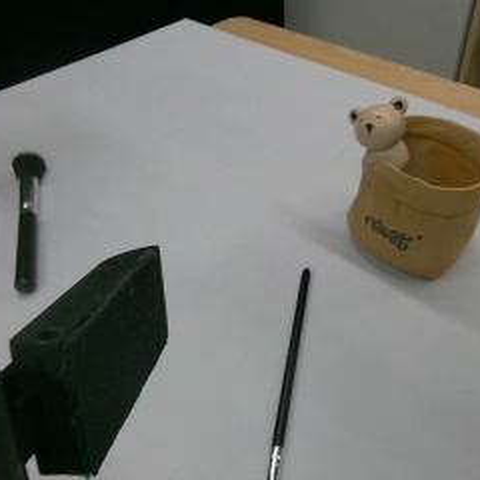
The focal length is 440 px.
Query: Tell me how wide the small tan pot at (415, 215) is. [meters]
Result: About 0.073 meters.
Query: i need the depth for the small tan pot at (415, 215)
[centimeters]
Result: Somewhere near 24.6 centimeters.
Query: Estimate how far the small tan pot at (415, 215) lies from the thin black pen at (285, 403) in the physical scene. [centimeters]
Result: Looks like 12.5 centimeters.
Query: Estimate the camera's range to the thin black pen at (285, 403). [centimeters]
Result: Approximately 22.5 centimeters.
